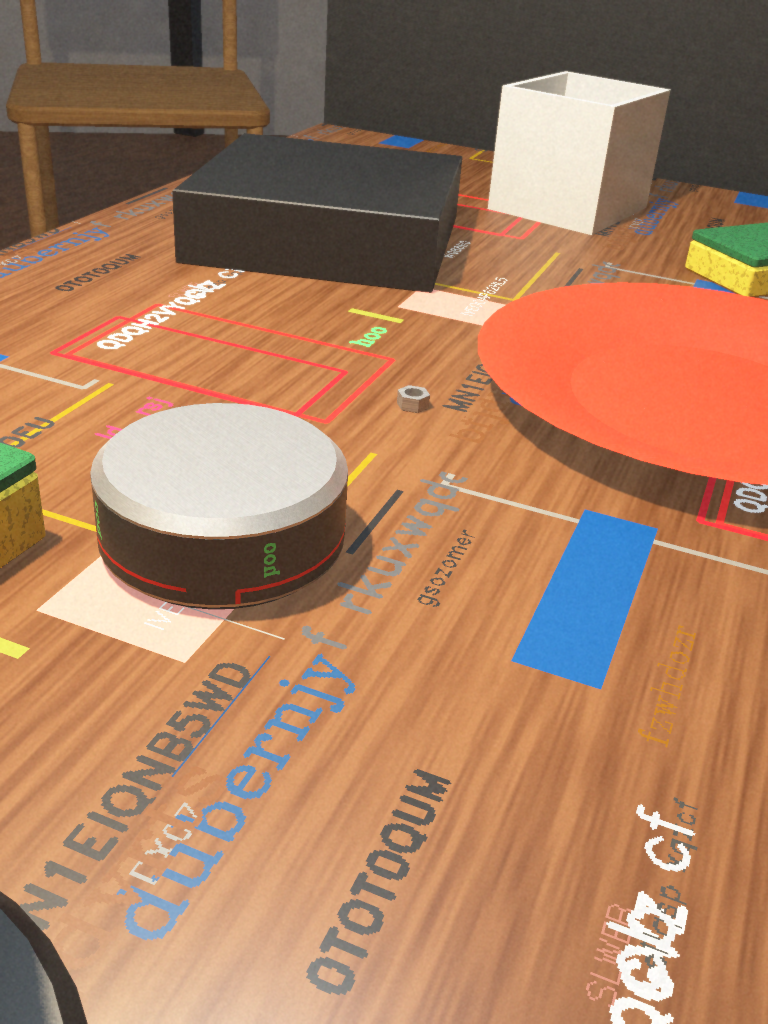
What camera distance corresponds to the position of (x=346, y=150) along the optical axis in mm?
673

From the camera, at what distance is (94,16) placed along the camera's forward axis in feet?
10.676

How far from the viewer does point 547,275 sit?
0.619 m

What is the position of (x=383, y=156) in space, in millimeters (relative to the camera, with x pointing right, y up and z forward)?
(0, 233, 666)

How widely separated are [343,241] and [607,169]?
0.706 ft

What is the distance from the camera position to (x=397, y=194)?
592 mm

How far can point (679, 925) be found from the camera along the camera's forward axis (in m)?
0.238

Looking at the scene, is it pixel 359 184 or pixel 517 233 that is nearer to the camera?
pixel 359 184

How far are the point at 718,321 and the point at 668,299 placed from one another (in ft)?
0.096

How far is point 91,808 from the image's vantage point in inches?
10.05

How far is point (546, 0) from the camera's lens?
838 mm

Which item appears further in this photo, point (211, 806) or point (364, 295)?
point (364, 295)

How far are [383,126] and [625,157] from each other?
32.0cm

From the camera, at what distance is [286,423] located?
36.1 cm

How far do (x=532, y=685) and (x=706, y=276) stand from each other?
1.345 feet

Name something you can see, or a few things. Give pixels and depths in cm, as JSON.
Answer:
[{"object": "can", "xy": [219, 505], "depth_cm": 31.3}, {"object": "bin", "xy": [576, 150], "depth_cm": 67.6}]

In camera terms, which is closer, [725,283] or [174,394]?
[174,394]

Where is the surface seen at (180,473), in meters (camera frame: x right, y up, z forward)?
(-0.066, 0.012, 0.327)
